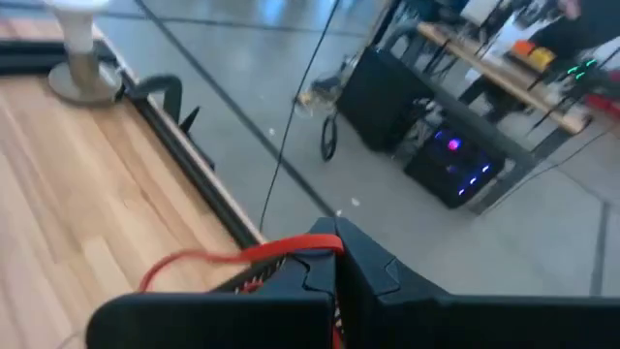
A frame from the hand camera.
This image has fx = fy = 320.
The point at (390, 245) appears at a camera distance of 1.75 meters.
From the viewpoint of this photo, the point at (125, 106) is 0.52 meters away.
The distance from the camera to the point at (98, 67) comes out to 0.48 meters.
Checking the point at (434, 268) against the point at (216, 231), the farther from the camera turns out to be the point at (434, 268).
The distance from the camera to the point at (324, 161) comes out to 2.08 meters.
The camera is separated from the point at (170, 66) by 2.18 meters.
